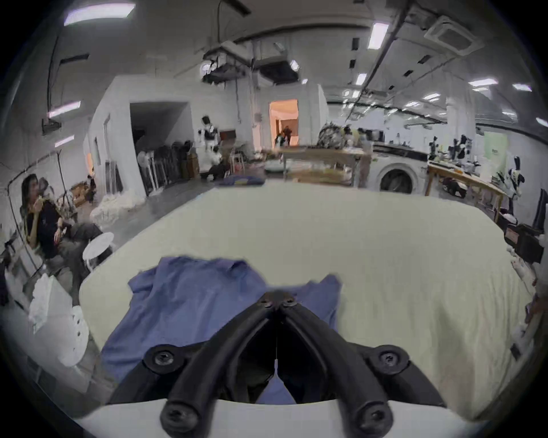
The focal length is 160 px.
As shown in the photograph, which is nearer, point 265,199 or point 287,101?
point 265,199

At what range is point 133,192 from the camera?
2576mm

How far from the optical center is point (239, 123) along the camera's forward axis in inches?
209.48

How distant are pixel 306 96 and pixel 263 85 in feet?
5.891

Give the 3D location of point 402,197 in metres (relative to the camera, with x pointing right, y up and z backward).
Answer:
(0.743, 0.126, -0.748)

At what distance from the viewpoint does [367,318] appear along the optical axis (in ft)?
0.791

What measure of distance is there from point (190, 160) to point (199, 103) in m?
1.908

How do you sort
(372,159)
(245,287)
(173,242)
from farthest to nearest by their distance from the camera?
(372,159)
(173,242)
(245,287)

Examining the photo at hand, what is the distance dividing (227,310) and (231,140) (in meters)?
5.503

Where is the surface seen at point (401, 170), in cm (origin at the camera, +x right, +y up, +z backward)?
(114.9, 44.1, -113.2)

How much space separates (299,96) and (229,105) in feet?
8.650

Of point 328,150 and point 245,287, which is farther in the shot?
point 328,150

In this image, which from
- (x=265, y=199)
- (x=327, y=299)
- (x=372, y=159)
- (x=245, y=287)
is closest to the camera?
(x=327, y=299)

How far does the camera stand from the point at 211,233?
1.659 ft

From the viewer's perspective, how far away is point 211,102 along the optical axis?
4244 millimetres

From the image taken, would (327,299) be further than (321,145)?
No

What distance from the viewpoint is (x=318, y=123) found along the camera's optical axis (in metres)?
5.245

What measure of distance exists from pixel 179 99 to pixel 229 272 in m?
5.132

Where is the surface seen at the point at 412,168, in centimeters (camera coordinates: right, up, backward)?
(123.8, 45.4, -106.9)

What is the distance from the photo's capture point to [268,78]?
417.6 centimetres

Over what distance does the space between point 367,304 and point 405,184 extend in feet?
4.879

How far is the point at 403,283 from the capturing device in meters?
0.292

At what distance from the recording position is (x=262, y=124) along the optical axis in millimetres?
5800
